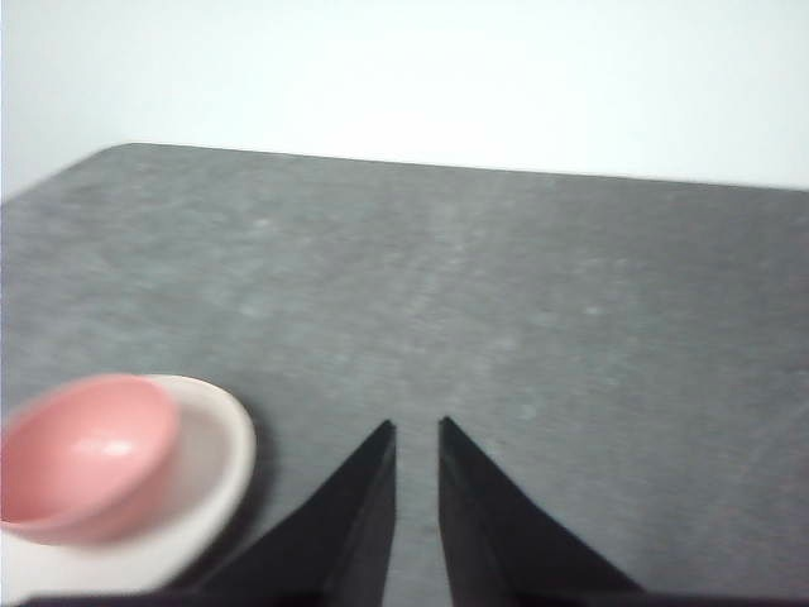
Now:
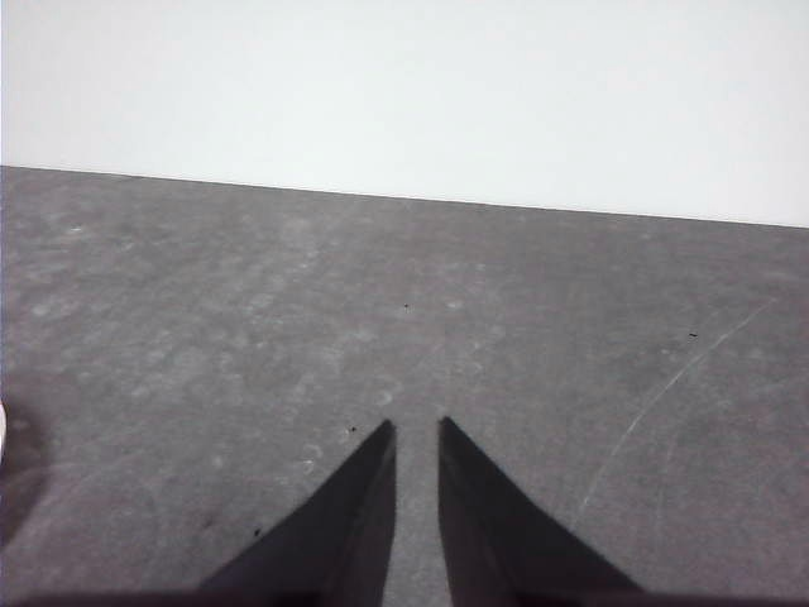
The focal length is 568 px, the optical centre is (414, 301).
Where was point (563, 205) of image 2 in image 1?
[715, 179]
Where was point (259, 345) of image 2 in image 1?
[420, 351]
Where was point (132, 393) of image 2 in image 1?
[328, 396]
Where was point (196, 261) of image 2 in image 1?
[361, 257]
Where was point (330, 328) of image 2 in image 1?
[478, 334]
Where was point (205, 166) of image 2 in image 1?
[360, 146]
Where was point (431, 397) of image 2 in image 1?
[568, 414]
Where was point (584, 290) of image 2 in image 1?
[727, 293]
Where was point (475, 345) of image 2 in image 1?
[611, 358]
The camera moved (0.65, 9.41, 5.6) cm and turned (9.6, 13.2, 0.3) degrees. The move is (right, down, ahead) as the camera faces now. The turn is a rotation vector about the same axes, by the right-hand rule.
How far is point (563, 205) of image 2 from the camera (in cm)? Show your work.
Match in image 1: (715, 179)
Lens distortion: small
Without the rotation = (715, 179) rotated by (-9.6, -13.2, -0.3) degrees = (559, 281)
Disparity in y = 281 - 205 = 76 px
Pixels from centre = 281 - 301 = -20 px
Depth = (focal length × move down - pixels from centre × move ahead) / disparity = (568 × 9.41 - (-20) × 5.6) / 76 = (5344.88 - (-112)) / 76 = 5456.88 / 76 = 71.8 cm
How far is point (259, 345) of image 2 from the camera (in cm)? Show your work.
Match in image 1: (420, 351)
Lens distortion: small
Without the rotation = (420, 351) rotated by (-9.6, -13.2, -0.3) degrees = (285, 453)
Disparity in y = 453 - 345 = 108 px
Pixels from centre = 453 - 301 = 152 px
Depth = (focal length × move down - pixels from centre × move ahead) / disparity = (568 × 9.41 - 152 × 5.6) / 108 = (5344.88 - 851.2) / 108 = 4493.68 / 108 = 41.6 cm
